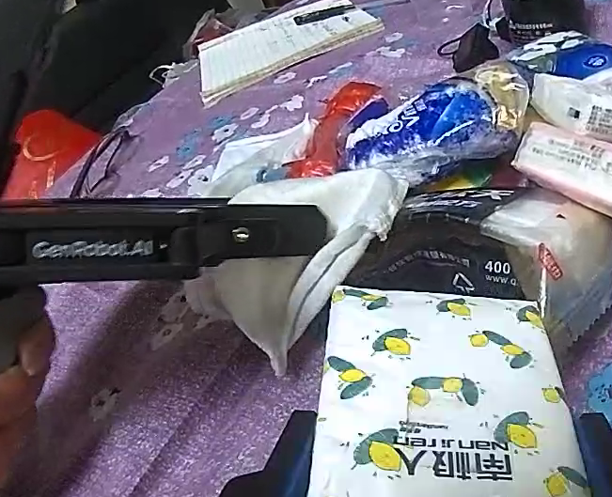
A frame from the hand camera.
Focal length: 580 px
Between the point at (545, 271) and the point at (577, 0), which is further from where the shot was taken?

point at (577, 0)

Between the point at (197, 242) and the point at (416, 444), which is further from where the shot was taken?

point at (197, 242)

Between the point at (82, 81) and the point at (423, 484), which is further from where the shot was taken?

point at (82, 81)

